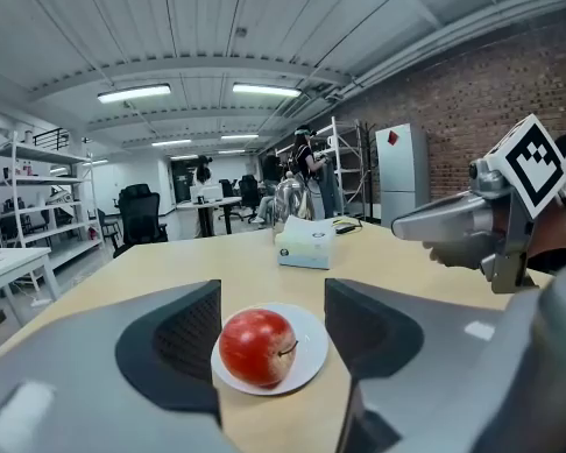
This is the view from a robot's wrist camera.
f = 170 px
Of the spot at [353, 119] and the spot at [377, 86], which one is farther from the camera?
Answer:
I think the spot at [353, 119].
Has the spot at [354, 45] got more than 70 cm of space between it and the camera? (yes/no)
Answer:
Yes
Could you check which is nearer to the camera, the spot at [247, 345] or the spot at [149, 271]?
Answer:
The closer one is the spot at [247, 345].
Which has the larger distance to the camera, the spot at [128, 191] or the spot at [401, 82]?
Answer:
The spot at [401, 82], I'd say.
